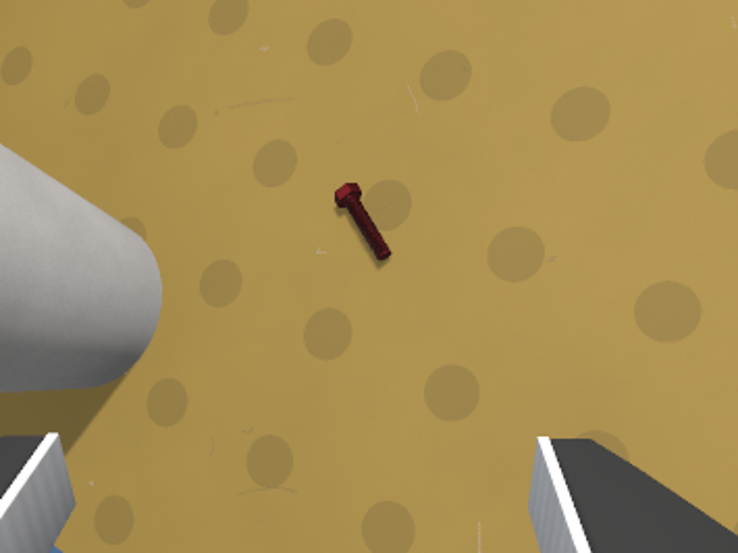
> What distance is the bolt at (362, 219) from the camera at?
8.6 inches
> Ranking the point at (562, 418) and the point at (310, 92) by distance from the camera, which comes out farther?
the point at (310, 92)
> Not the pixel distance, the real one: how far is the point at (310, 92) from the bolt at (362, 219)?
2.1 inches
